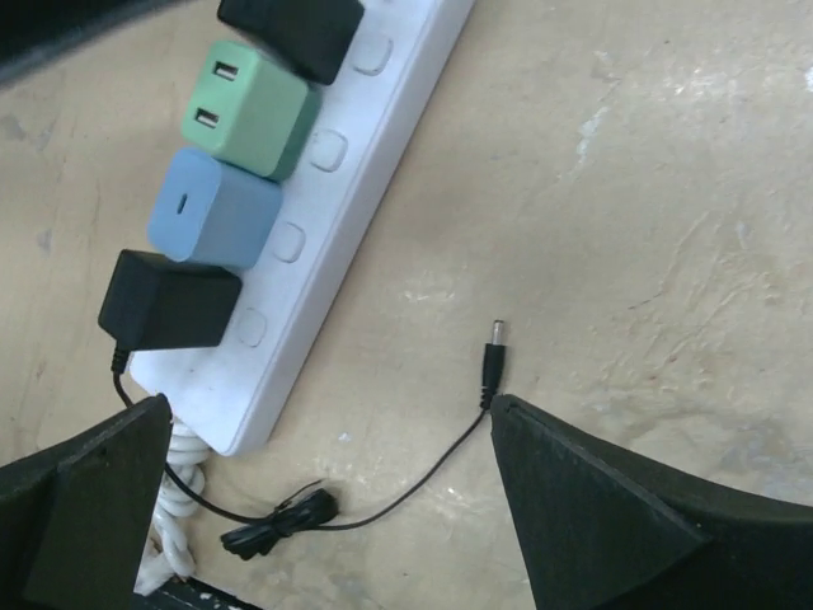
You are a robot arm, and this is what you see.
Should a centred tool travel away from or towards the left side of the frame to grab the green plug?
A. towards B. away from
A
If this photo were flipped upside down, would the power strip appear below the green plug?
A. no B. yes
A
If the robot grabbed at the view's centre and missed the green plug, which way should the next attempt move, left or right?
A. right B. left
B
To centre the power strip in the next shot, should the wrist yaw right or left?
A. right B. left
B
